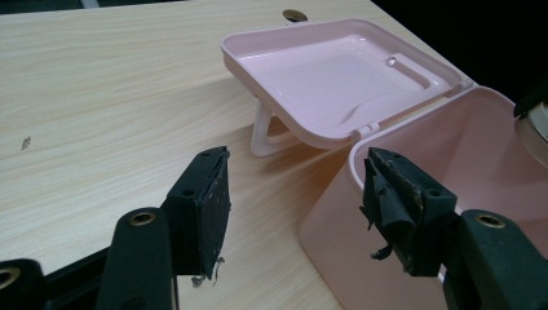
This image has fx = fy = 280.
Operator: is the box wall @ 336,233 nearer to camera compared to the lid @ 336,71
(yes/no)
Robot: yes
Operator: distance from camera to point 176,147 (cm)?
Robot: The depth is 30.0 centimetres.
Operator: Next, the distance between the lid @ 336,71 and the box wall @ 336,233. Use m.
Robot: Looks like 0.174 metres.
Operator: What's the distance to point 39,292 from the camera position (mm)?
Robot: It's 56 millimetres away.
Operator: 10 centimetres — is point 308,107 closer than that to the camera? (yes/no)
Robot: no
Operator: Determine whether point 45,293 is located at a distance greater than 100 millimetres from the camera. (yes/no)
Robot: no
